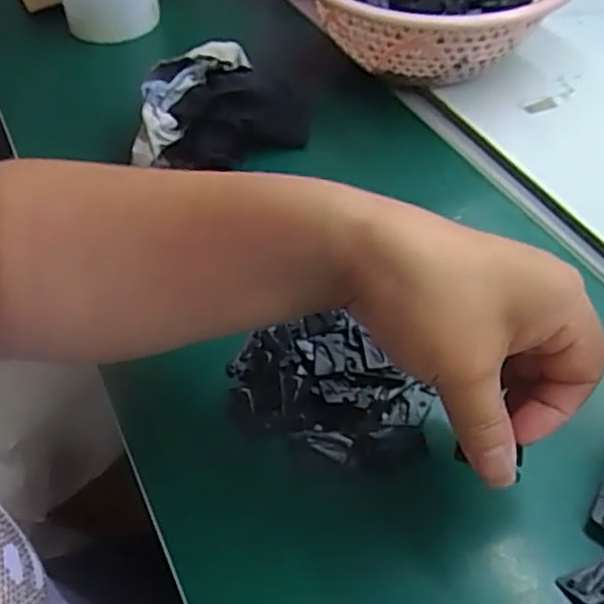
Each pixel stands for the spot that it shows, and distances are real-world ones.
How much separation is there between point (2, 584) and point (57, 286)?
149 millimetres

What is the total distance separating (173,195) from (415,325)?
0.12 meters

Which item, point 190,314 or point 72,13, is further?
point 72,13

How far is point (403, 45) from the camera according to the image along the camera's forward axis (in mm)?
496

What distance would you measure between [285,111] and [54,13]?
316mm

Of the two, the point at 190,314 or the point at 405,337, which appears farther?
the point at 190,314

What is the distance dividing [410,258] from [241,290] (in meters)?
0.07

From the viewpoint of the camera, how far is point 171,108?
0.48 metres

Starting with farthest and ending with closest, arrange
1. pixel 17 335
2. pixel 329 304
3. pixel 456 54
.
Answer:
pixel 456 54 → pixel 17 335 → pixel 329 304

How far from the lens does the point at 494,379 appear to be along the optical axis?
0.27 m

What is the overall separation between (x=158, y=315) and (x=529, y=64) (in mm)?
410

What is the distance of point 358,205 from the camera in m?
0.27

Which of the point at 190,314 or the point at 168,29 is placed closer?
the point at 190,314

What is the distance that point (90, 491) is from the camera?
697 mm

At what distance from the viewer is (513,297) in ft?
0.85

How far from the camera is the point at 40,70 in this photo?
76.1 cm

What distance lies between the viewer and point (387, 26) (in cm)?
48.0

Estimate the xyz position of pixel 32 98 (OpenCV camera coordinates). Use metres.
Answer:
(-0.324, -0.243, 0.808)

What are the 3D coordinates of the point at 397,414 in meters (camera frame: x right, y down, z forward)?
(0.050, 0.060, 0.359)

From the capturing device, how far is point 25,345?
32.8cm

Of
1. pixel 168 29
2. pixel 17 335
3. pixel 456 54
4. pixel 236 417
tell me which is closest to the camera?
pixel 17 335

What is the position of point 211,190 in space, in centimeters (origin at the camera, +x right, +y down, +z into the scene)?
(-3.9, -4.8, 29.3)

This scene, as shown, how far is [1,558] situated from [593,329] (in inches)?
9.14
